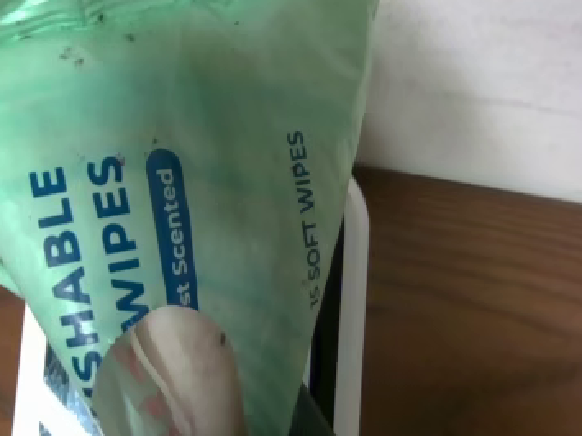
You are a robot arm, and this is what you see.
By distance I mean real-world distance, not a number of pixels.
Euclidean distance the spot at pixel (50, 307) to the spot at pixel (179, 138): 27 millimetres
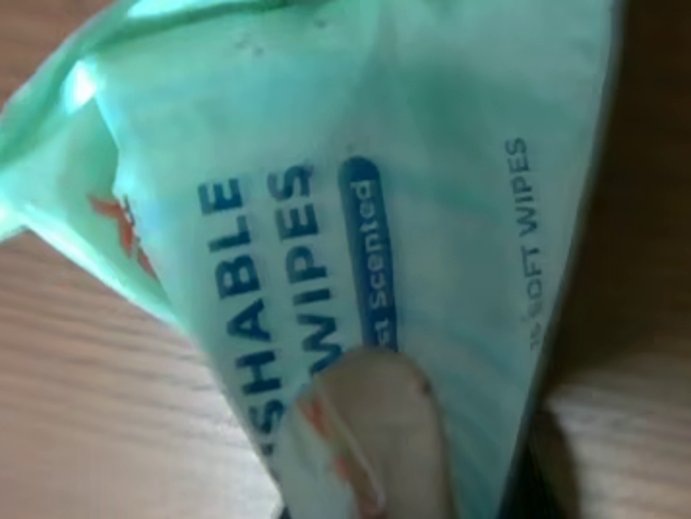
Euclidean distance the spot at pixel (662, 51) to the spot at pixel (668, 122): 10 millimetres
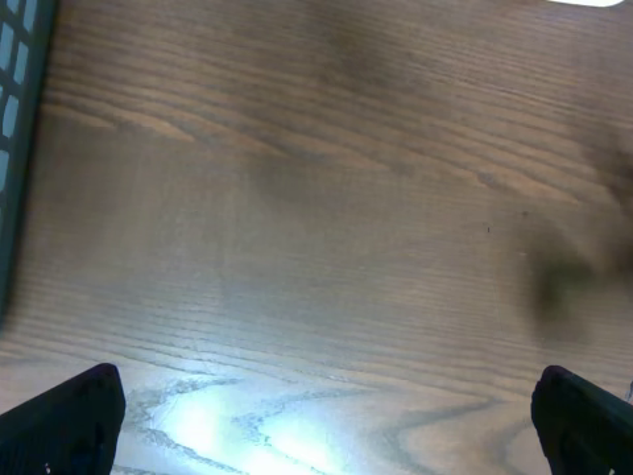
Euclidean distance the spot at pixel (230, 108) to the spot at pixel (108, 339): 203 millimetres
